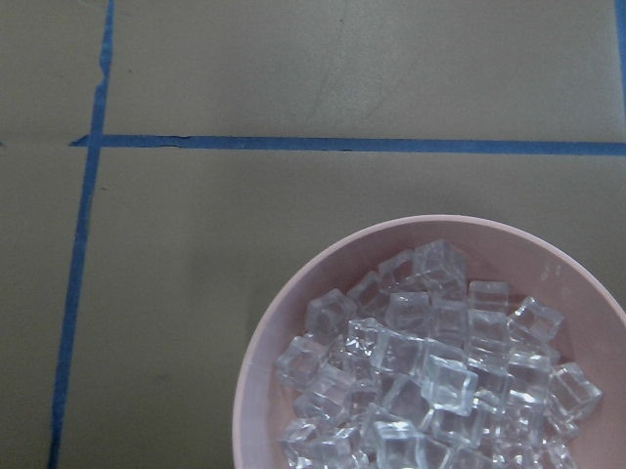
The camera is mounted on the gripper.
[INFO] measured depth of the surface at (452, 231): 24.1 centimetres
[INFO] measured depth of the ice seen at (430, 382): 24.8 centimetres
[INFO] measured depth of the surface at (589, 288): 22.5 centimetres
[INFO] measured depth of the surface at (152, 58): 35.8 centimetres
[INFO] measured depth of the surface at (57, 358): 31.9 centimetres
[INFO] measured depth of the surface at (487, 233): 23.5 centimetres
